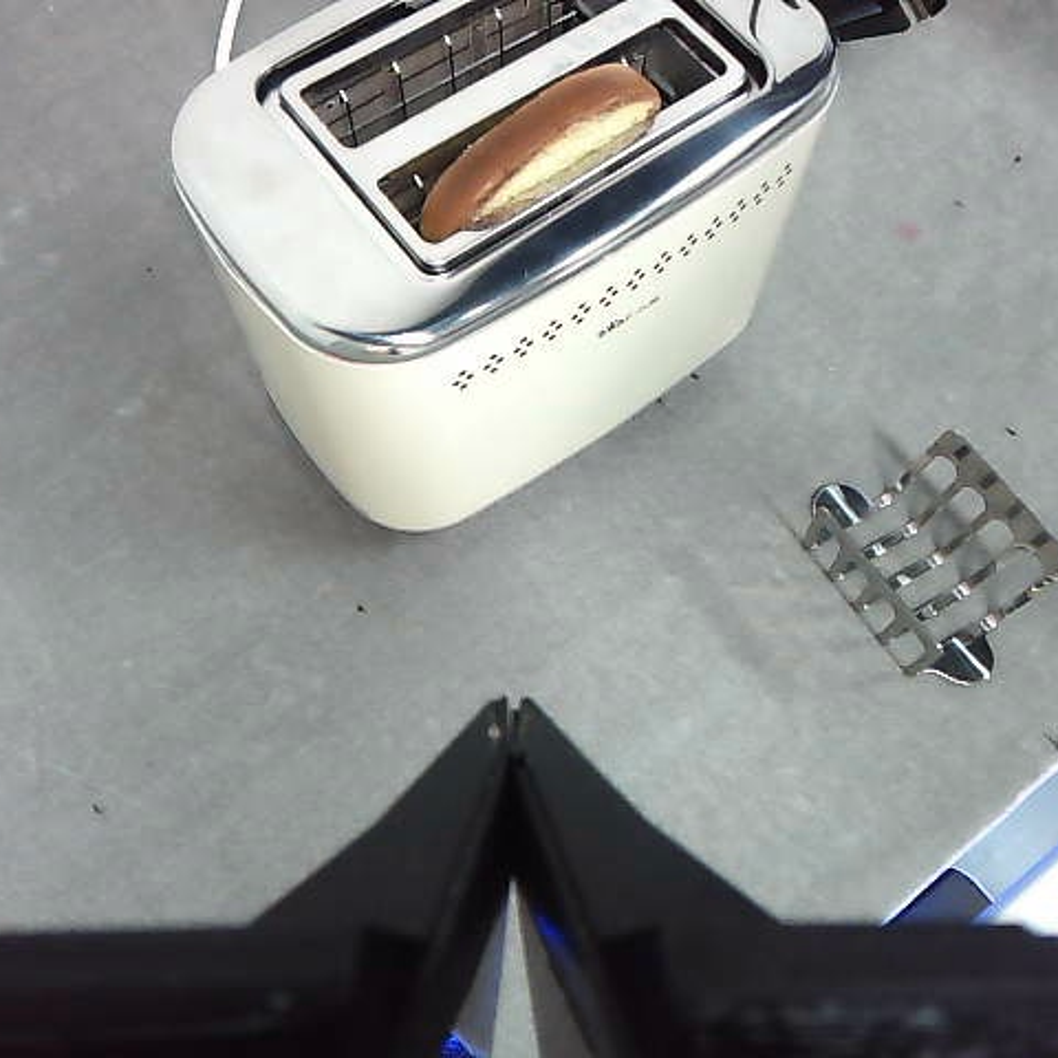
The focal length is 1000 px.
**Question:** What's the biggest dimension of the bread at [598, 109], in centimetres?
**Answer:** 10.3

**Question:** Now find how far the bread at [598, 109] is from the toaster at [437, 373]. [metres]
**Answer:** 0.116

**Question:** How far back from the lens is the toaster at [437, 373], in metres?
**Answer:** 0.357

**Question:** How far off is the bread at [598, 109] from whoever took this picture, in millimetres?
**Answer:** 369

